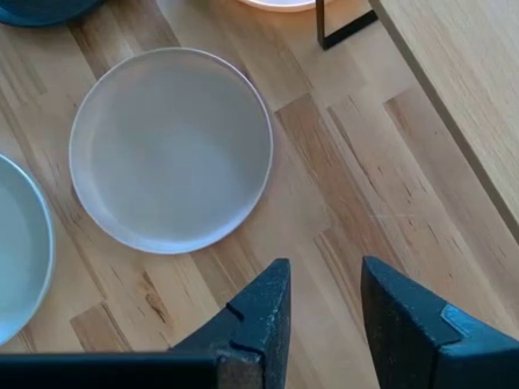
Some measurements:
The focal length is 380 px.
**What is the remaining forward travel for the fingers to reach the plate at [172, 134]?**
approximately 26.5 centimetres

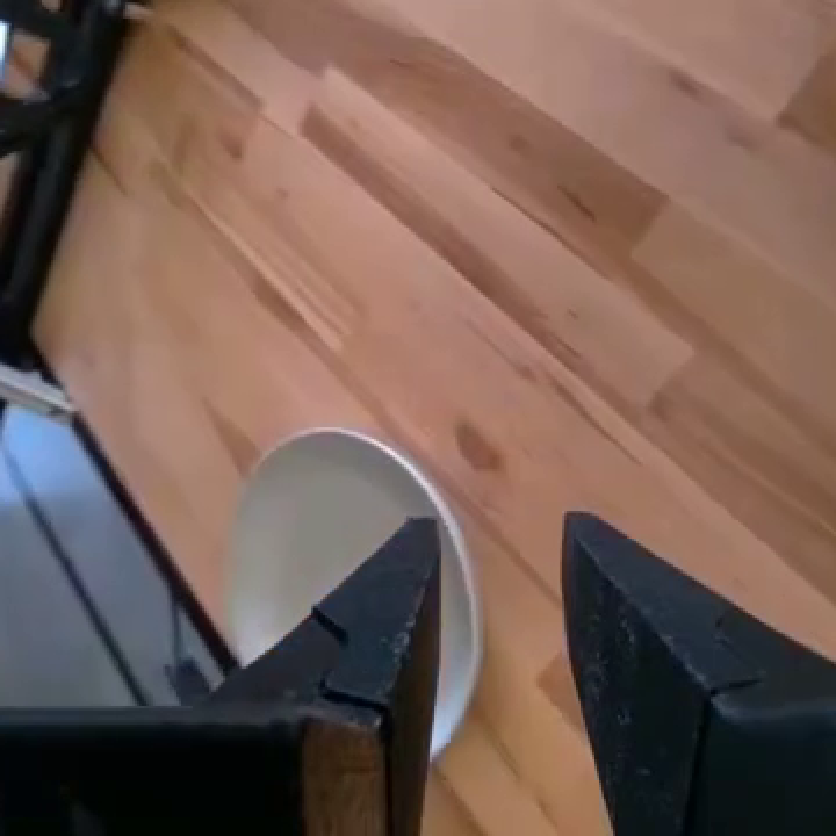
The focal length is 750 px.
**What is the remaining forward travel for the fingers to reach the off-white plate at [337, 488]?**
approximately 31.5 centimetres

